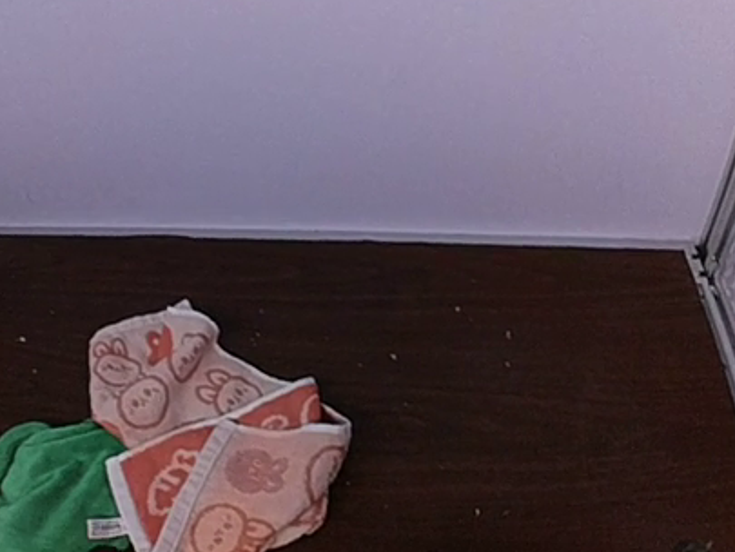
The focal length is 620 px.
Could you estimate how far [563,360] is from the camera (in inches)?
21.90

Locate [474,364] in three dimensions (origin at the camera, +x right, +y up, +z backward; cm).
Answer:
(9.9, -8.2, -56.1)

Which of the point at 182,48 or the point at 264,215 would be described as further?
the point at 264,215

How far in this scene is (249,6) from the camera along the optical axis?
545 mm

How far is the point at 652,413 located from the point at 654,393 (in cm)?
2.2

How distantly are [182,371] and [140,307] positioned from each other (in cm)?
14.8

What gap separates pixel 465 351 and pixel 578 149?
0.244m

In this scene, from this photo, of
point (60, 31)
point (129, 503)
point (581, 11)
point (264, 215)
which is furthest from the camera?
point (264, 215)

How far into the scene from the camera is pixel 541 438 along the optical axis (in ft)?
1.635

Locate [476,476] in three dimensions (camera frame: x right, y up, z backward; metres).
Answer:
(0.088, -0.164, -0.479)

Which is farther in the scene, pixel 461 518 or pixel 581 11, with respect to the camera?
pixel 581 11

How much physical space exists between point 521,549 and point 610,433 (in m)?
0.135

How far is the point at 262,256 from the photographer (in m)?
0.688

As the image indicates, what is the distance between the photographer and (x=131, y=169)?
697 mm

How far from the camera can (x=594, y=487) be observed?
1.509 feet

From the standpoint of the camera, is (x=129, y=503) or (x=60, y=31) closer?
(x=129, y=503)

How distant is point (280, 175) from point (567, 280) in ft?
1.097

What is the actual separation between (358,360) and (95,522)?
0.278m

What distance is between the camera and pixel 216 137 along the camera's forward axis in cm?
65.4

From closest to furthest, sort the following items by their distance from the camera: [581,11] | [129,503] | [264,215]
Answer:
[129,503], [581,11], [264,215]

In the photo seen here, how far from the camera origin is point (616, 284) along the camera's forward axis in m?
0.621

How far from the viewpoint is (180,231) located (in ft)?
2.406

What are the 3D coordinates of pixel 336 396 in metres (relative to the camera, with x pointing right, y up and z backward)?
(-0.028, -0.108, -0.545)
